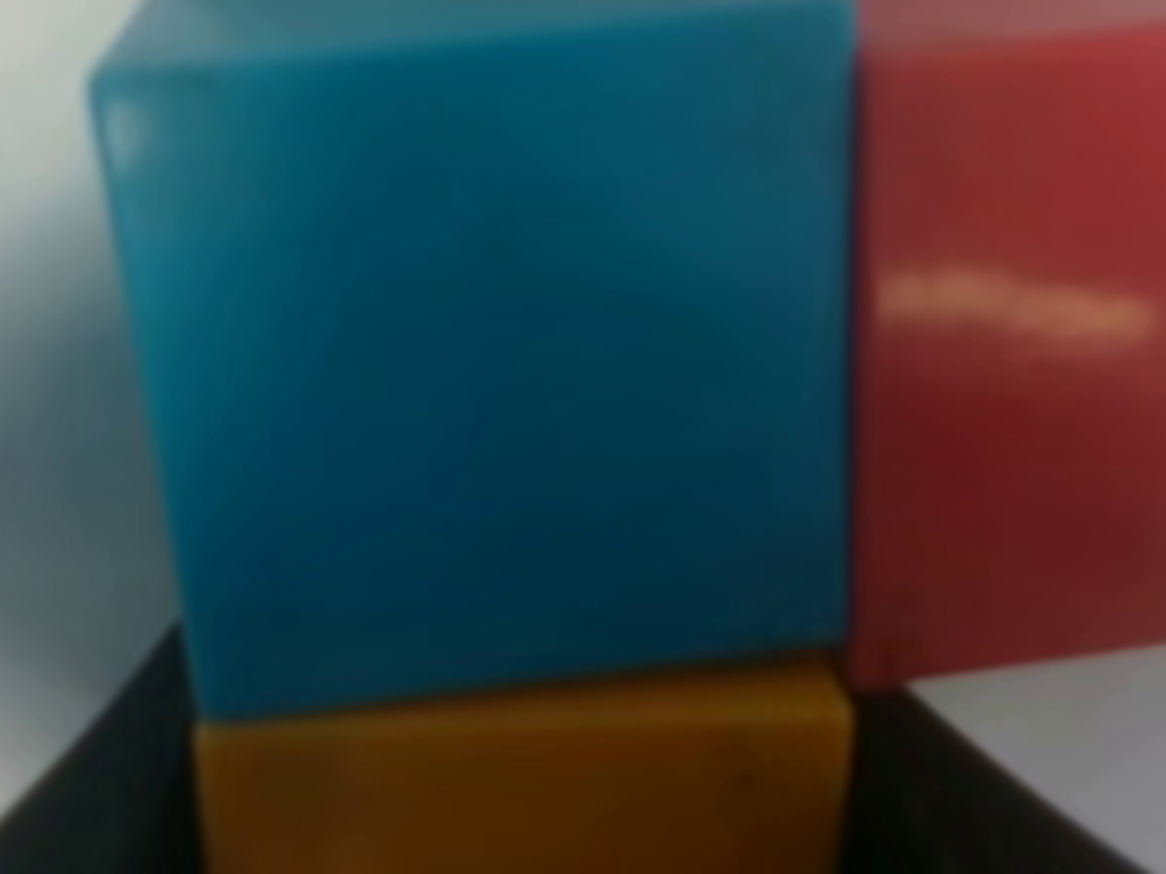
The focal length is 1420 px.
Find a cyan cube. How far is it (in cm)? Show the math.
Pixel: (480, 225)
Edges: (139, 351), (847, 290)
Size in pixels = √((847 - 139)² + (351 - 290)²) = 711 px
Real size ≈ 4.6 cm
Depth = focal length × real size / size in pixels = 1420 × 4.6 / 711 = 9.2 cm
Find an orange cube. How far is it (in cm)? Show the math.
Pixel: (702, 770)
Edges: (199, 766), (847, 766)
Size in pixels = 847 - 199 = 648 px
Real size ≈ 4.7 cm
Depth = focal length × real size / size in pixels = 1420 × 4.7 / 648 = 10.3 cm
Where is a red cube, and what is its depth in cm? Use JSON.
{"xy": [1019, 38], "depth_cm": 8.8}
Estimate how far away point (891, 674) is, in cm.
10.6
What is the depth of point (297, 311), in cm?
9.0
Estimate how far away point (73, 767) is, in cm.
10.3
